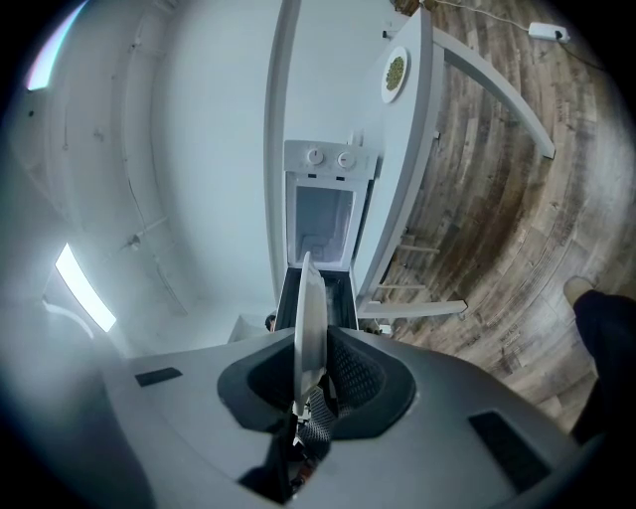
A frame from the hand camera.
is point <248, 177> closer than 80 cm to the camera No.
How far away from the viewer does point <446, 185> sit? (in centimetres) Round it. Approximately 87 cm.
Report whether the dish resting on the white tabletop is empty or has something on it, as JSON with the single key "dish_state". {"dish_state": "has something on it"}
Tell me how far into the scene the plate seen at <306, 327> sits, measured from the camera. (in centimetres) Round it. Approximately 9 cm.
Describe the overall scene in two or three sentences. A wide fisheye view shows a gripper holding a pale plate in front of a white appliance with two round knobs. Next to it is a white table with a dish of green items on it. The floor has a wood-plank look, and part of a person's leg and foot is visible at one side.
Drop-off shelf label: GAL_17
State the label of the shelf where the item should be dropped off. The drop-off shelf label is GAL_17.
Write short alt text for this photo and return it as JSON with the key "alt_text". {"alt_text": "Fisheye view of a gripper holding a pale plate in front of a white appliance with two knobs, beside a white table on a wood-look floor."}
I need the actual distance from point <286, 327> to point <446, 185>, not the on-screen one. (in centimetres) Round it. Approximately 135 cm.
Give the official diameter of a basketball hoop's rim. 18 inches (about 46 cm)
